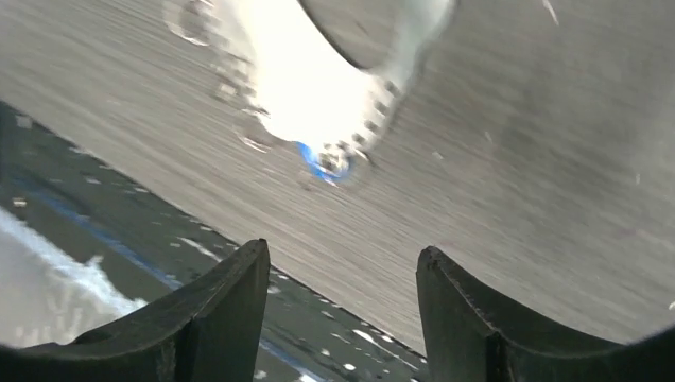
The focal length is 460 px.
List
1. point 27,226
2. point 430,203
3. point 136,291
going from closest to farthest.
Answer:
point 430,203 < point 136,291 < point 27,226

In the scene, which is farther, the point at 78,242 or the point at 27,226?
the point at 27,226

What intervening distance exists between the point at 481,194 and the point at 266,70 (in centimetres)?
11.7

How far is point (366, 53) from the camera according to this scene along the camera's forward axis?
0.654 feet

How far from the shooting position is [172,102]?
0.26 metres

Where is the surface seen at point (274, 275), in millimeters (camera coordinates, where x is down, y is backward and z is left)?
(50, -274, 38)

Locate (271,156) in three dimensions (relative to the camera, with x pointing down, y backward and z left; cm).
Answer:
(-1.8, -24.3, 3.5)

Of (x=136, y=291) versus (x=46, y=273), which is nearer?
(x=136, y=291)

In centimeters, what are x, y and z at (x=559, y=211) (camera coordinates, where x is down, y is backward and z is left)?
(0.8, -18.4, -9.1)

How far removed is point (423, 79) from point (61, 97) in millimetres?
248

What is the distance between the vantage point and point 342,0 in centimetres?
19.6

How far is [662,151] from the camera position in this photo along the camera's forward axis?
16.0cm

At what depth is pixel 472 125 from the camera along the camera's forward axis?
18.9cm

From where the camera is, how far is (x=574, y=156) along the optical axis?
175 millimetres

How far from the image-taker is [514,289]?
206mm

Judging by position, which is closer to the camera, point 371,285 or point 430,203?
point 430,203

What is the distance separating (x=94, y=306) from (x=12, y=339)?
0.19m

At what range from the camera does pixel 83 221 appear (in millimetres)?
345

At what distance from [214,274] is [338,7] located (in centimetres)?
13.2

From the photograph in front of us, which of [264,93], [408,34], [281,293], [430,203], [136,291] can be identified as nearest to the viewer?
[408,34]

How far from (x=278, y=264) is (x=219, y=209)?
0.160 ft

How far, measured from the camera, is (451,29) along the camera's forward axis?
0.589 ft

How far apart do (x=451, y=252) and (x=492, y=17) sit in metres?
0.10
